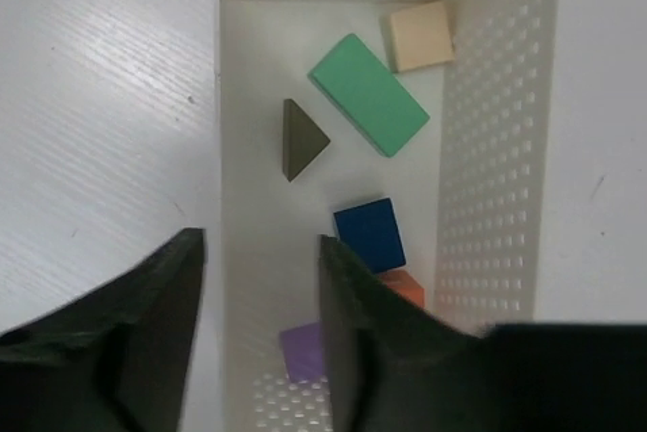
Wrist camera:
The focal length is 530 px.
To tow the purple cube seen at [305, 347] over to the tan cube seen at [420, 34], which way should the robot drag it, right or left?
(A) left
(B) right
-> (B)
To get the olive-grey wedge sliding away from the tan cube seen at [420, 34], which side of it do I hit, right or left, camera view?
(A) right
(B) left
-> (A)
